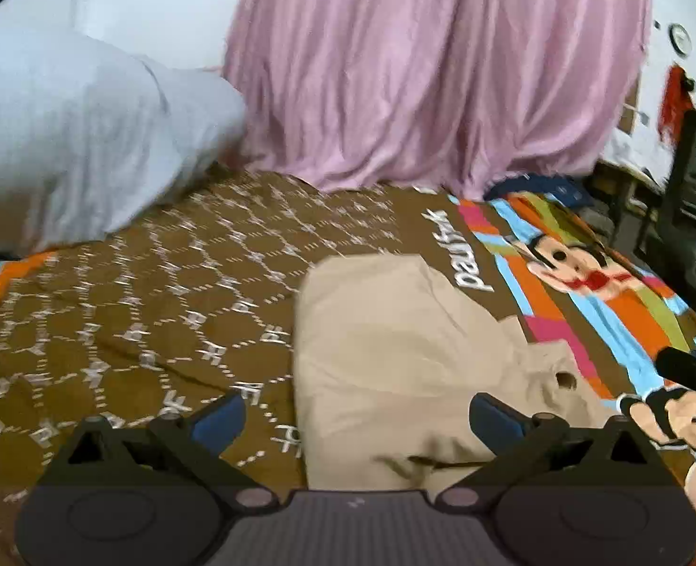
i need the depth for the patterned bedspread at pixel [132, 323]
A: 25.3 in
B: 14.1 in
B: 14.1 in
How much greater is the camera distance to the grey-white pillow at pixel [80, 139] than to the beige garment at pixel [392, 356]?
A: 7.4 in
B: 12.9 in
A: 7.4 in
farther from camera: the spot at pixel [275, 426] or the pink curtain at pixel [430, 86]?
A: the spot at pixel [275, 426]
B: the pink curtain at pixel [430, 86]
B: the pink curtain at pixel [430, 86]
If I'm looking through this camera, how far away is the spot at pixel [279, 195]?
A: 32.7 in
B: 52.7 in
A: 32.7 in
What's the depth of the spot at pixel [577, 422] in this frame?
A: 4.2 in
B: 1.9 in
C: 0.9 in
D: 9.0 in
D: 9.0 in
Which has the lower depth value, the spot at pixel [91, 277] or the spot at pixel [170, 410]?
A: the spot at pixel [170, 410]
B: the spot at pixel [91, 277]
A: the spot at pixel [170, 410]
